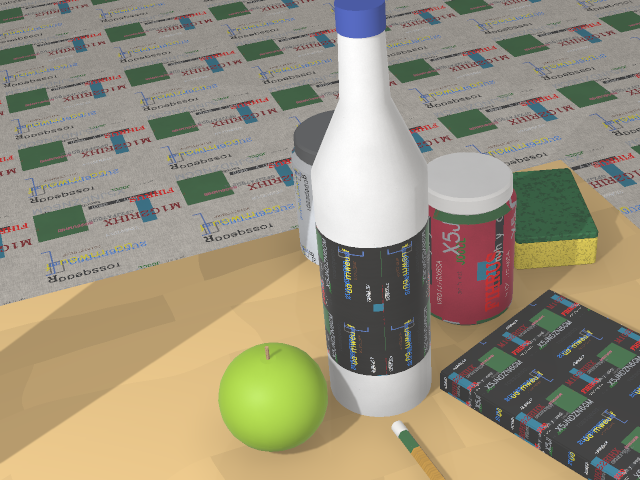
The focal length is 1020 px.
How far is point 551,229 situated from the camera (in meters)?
0.859

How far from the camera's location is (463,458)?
0.702 metres

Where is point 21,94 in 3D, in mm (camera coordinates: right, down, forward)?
(-810, -395, 2780)

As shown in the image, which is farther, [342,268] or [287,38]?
[287,38]

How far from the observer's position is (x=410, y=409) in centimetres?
74.4

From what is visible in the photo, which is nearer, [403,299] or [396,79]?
[403,299]

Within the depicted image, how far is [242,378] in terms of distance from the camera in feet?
2.260

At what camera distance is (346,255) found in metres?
0.664

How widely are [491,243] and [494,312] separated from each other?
69 mm

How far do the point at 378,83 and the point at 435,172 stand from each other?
0.177 m

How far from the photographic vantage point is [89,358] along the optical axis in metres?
0.819

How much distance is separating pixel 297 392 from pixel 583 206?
0.340 m

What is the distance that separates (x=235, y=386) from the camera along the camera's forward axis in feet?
2.261

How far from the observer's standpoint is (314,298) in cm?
86.1

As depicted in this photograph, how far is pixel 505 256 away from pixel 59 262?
148.9cm

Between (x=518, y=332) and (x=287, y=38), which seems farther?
(x=287, y=38)

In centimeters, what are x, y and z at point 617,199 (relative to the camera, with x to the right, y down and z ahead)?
(62.3, -8.5, 214.5)

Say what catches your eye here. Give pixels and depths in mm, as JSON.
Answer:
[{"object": "bottle", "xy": [372, 230], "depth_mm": 648}]
